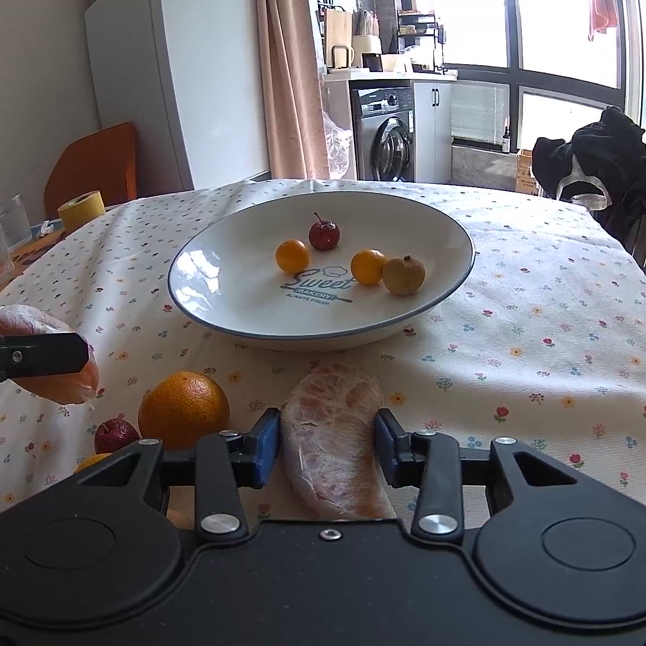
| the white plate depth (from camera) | 0.267m |
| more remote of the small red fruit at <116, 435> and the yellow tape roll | the yellow tape roll |
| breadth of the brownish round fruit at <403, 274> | 0.028m |
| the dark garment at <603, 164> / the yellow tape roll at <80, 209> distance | 1.210m |
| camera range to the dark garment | 0.744m |
